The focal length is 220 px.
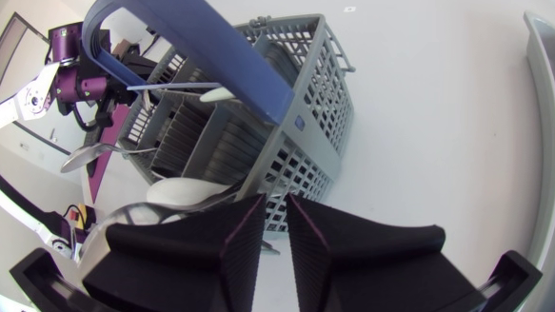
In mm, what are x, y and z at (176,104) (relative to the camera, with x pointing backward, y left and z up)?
(-199, 103, 52)

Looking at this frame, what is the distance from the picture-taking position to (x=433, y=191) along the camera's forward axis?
0.148 m

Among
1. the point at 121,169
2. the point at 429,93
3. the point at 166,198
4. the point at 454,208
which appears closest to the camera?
the point at 166,198

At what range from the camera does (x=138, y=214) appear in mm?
85

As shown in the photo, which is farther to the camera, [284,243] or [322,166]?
[284,243]

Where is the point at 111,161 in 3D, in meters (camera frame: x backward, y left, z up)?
(-0.512, 0.497, -0.025)

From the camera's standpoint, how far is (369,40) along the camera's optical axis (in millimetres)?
232

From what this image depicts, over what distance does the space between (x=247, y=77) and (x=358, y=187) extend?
14.9 centimetres

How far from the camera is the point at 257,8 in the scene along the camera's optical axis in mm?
403

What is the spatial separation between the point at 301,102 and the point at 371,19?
0.248 m

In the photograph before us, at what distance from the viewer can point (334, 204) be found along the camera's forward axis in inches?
7.48

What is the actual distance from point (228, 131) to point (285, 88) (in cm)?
6.8

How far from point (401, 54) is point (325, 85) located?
0.156 m

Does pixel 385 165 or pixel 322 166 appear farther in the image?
pixel 385 165

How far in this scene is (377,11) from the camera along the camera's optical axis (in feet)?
0.793

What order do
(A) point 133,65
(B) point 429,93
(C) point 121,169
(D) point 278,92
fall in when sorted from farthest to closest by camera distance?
(C) point 121,169 > (A) point 133,65 > (B) point 429,93 > (D) point 278,92

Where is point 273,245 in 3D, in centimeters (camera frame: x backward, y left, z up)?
(-20.2, 0.4, -9.0)

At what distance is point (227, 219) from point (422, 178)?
0.558ft

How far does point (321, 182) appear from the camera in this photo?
16.3 centimetres

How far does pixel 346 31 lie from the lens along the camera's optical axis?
0.255 meters

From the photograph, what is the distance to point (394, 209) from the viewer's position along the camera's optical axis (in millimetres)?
161

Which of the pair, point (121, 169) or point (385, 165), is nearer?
point (385, 165)

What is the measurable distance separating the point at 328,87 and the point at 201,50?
0.306ft
